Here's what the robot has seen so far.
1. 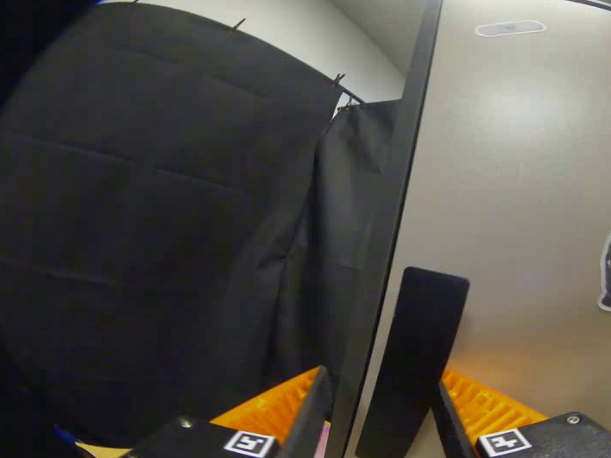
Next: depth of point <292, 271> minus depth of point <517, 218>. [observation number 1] By about 644 millimetres.
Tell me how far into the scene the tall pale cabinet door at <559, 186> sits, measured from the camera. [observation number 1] About 98 millimetres from the camera.
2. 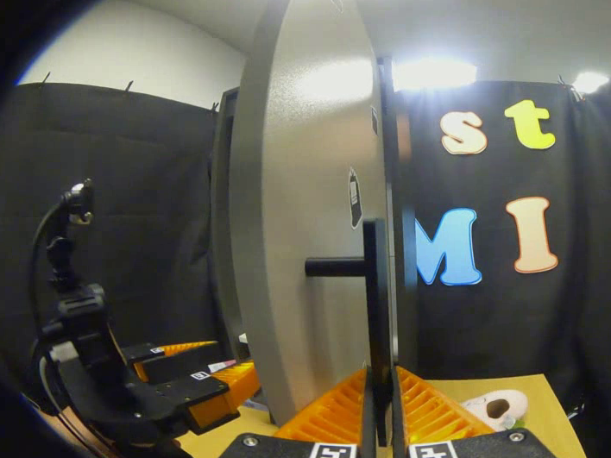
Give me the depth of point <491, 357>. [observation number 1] The depth is 107 millimetres.
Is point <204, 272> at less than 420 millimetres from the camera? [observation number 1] No
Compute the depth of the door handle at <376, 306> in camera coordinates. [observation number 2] Somewhere near 108 millimetres.
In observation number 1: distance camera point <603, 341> Estimated at 62 millimetres.
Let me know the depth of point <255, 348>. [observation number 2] The depth is 98 millimetres.
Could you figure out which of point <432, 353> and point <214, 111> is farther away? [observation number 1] I think point <214, 111>.
